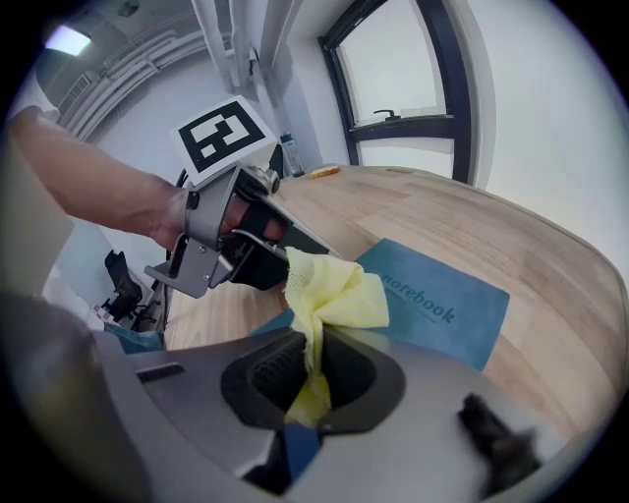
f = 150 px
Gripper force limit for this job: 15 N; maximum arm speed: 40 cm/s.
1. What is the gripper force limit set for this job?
15 N.
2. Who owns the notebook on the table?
I can't tell from the photo.
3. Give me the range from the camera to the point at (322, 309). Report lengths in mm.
102 mm
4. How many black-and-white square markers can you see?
Just one.
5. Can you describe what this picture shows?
A fisheye view over a wooden table shows a gripper with a crumpled yellow cloth at its jaws, a teal notebook, and a person's arm with a metal device bearing a black-and-white square marker.
